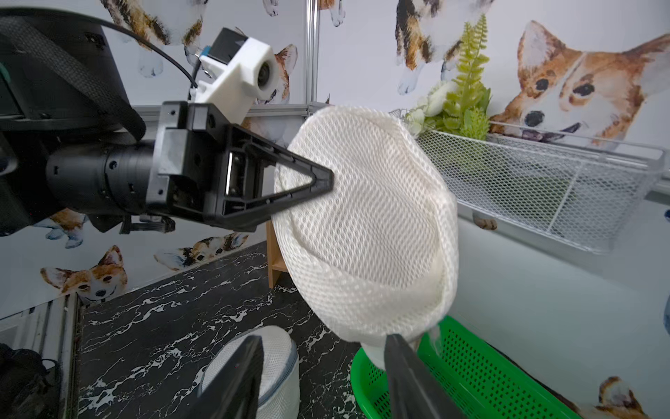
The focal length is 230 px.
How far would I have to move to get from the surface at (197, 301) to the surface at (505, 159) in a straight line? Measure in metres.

Somewhere around 0.720 m.

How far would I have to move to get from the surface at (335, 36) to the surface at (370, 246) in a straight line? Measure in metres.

Somewhere around 0.734 m.

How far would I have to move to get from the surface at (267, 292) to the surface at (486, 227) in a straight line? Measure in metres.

Somewhere around 0.562 m.

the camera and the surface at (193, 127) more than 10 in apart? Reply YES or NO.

NO

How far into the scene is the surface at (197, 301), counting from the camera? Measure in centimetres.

61.1 cm, roughly.

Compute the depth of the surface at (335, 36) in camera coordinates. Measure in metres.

Its depth is about 0.697 m.

